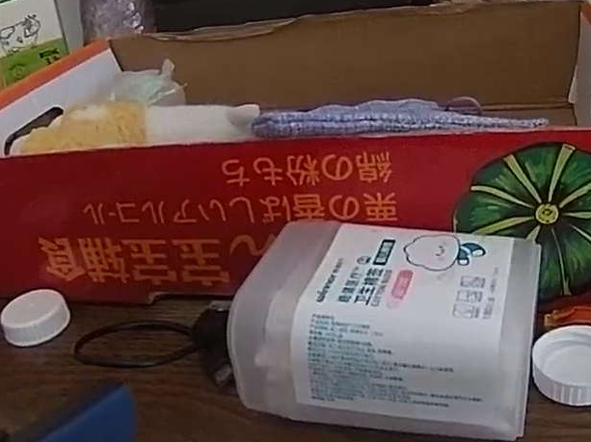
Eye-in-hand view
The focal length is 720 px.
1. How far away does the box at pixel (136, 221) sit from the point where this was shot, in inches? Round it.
~10 in
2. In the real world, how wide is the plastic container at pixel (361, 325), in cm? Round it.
~8 cm
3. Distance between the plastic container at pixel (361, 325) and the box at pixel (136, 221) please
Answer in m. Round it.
~0.12 m
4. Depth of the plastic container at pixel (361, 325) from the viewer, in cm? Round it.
~19 cm
